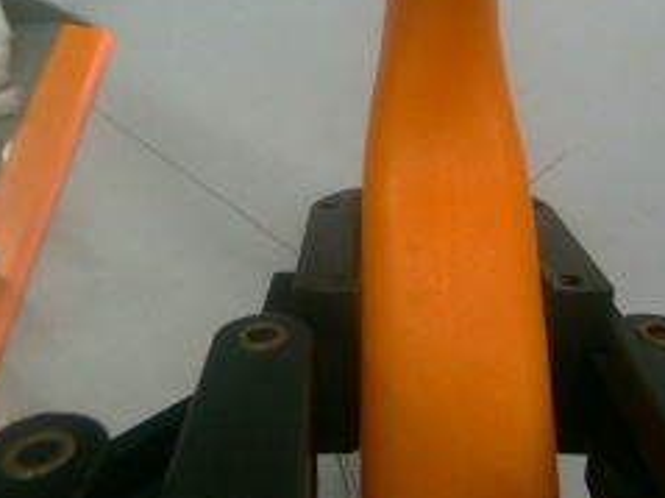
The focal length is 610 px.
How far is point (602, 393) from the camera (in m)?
0.075
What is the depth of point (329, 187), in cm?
18.3
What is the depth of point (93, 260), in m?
0.175
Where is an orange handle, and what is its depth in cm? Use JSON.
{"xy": [457, 404], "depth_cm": 6.9}
